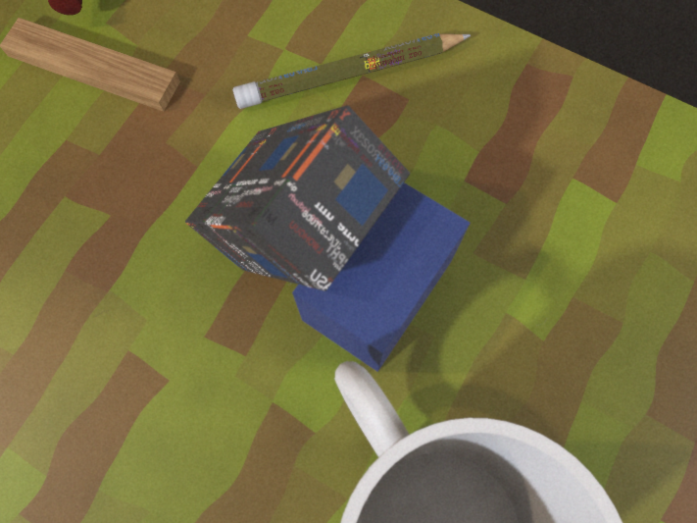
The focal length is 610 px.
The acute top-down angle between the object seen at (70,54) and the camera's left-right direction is 22°.
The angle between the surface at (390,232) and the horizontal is 0°.
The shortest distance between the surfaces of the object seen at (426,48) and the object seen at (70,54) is 1.2 inches.
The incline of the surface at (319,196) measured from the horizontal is 37°.
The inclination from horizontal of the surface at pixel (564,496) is 88°.
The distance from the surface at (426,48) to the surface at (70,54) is 7.2 inches.
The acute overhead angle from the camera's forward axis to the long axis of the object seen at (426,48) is 74°.
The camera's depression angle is 72°.
